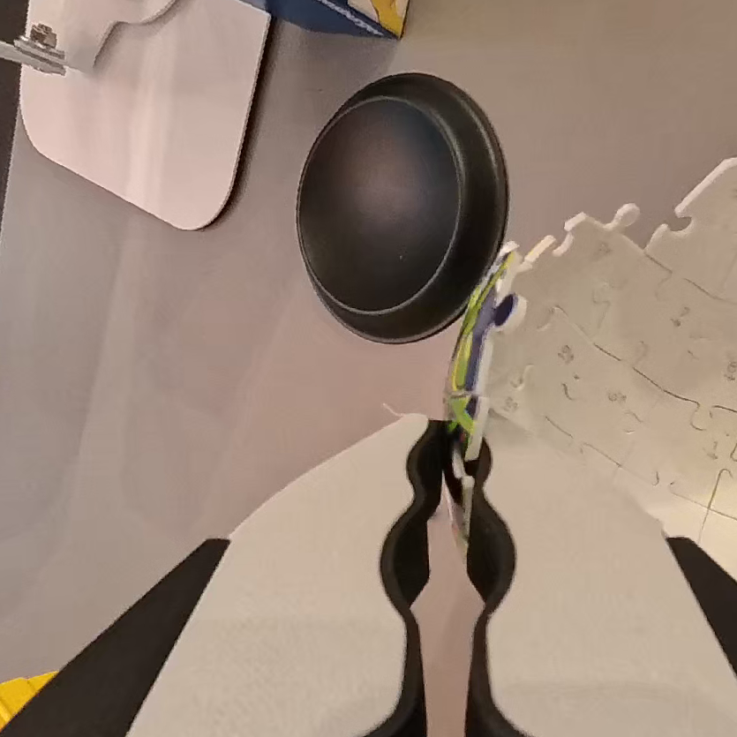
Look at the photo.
Q: Tell me if the surface at (x=655, y=92) is farther away than the surface at (x=704, y=219).
A: yes
Q: Give the depth of the surface at (x=237, y=509) relative to the camera. Report lengths in m.
A: 0.33 m
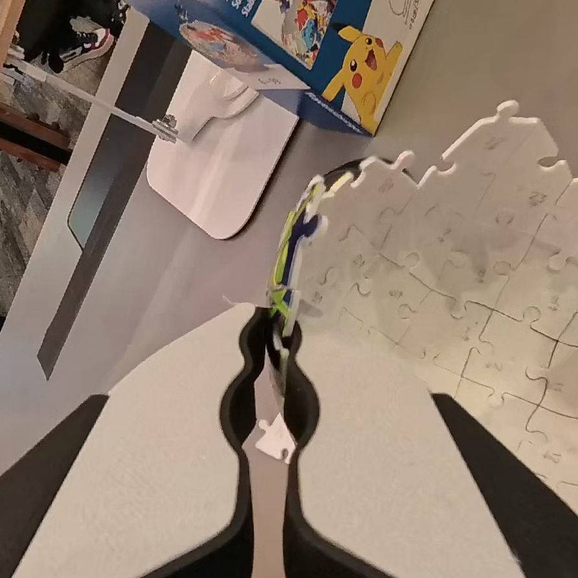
Q: Tell me if the surface at (x=258, y=39) is farther away than the surface at (x=455, y=320).
A: yes
Q: Give the depth of the surface at (x=104, y=169) relative to the camera. Report lengths in m.
A: 0.54 m
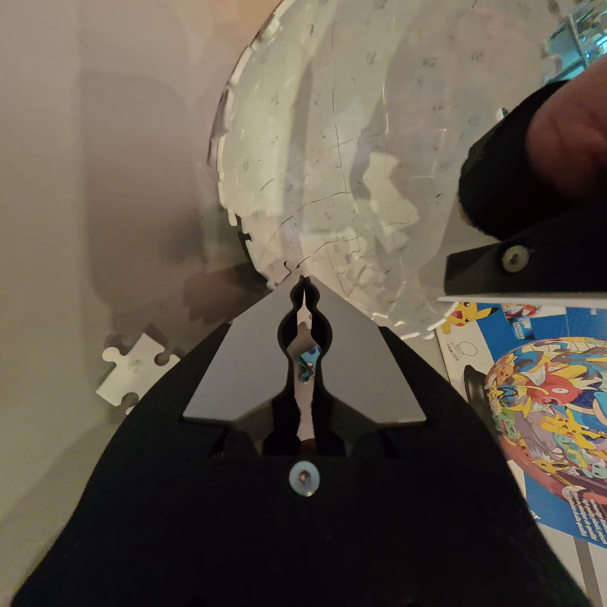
Q: Tell me if the surface at (x=321, y=31) is farther away than the surface at (x=155, y=419).
A: yes
Q: Give the depth of the surface at (x=125, y=9) relative to the camera. Report lengths in m.
A: 0.13 m
